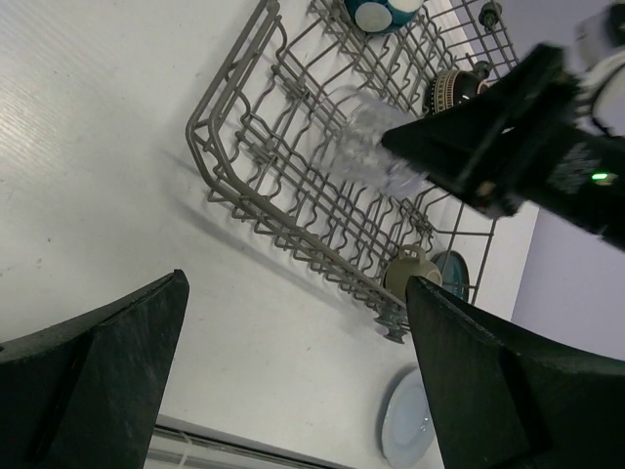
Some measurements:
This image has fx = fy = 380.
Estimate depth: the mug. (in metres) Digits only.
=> 0.502
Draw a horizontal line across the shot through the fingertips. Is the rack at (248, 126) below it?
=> no
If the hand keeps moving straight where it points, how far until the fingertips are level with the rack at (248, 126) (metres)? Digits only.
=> 0.233
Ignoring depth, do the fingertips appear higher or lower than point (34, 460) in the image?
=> higher
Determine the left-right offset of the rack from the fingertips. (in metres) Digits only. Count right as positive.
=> -0.057
